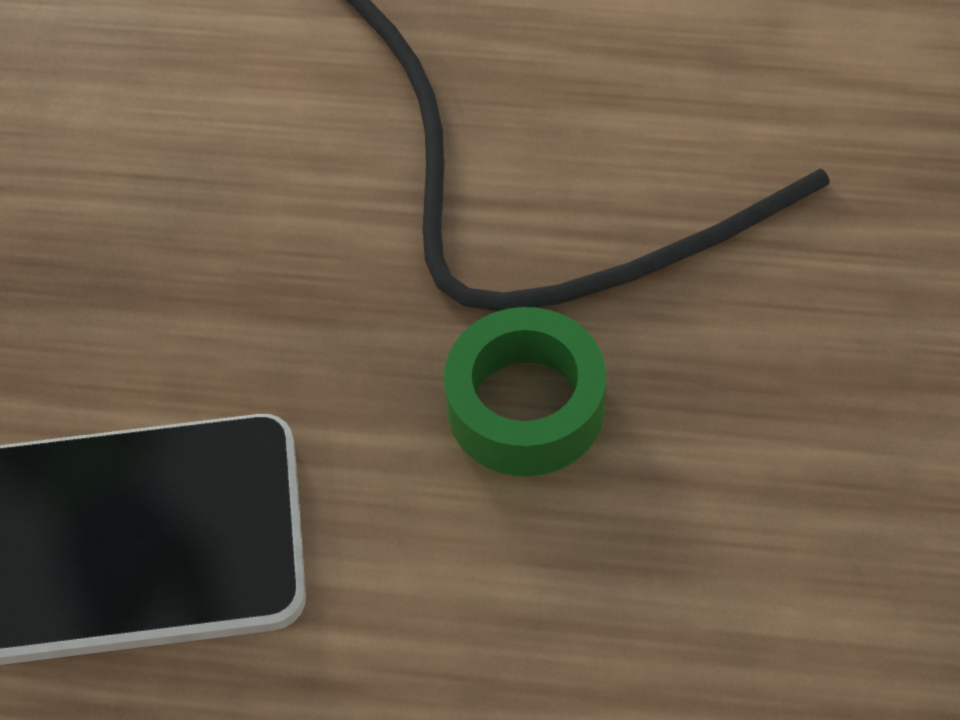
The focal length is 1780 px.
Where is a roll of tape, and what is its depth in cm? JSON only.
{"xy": [516, 346], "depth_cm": 55.1}
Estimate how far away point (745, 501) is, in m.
0.531
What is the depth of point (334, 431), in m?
0.549
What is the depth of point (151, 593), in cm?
51.4
